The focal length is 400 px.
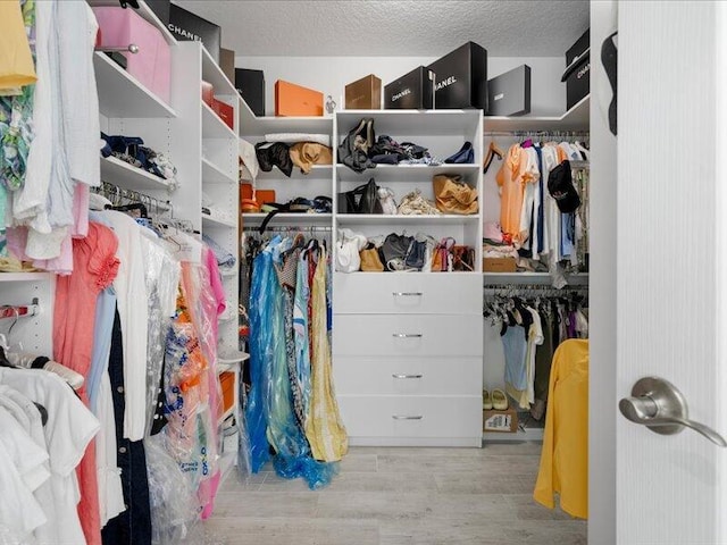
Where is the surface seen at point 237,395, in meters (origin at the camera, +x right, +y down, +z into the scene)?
(-0.70, 0.69, 2.26)

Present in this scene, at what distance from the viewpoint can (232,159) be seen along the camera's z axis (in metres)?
2.22

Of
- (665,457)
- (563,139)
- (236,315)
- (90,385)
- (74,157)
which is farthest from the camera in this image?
(563,139)

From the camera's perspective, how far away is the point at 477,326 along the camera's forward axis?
2408 millimetres

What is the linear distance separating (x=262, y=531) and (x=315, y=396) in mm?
783

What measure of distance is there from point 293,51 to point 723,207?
2.80 meters

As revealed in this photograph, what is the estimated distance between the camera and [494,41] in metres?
2.61

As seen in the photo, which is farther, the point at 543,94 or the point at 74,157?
the point at 543,94

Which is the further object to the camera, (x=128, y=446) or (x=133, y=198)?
(x=133, y=198)

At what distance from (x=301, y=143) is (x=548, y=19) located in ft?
5.39

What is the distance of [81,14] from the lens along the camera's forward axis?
943 mm

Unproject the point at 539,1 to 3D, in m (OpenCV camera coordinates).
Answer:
(0.98, -1.51, 2.23)

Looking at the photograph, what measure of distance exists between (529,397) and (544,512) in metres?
0.74

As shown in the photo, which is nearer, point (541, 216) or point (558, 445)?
point (558, 445)

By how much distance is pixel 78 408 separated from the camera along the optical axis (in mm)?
932

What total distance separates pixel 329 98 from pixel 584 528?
8.96ft

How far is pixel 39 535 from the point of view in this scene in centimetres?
88

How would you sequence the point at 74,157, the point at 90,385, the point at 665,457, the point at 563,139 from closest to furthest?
the point at 665,457, the point at 74,157, the point at 90,385, the point at 563,139

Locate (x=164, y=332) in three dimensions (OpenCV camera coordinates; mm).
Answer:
(-684, 205, 1378)

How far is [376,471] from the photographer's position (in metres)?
2.18

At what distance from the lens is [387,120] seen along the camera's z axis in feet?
8.28

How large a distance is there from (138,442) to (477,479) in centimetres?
165

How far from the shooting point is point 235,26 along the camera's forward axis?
2451 millimetres
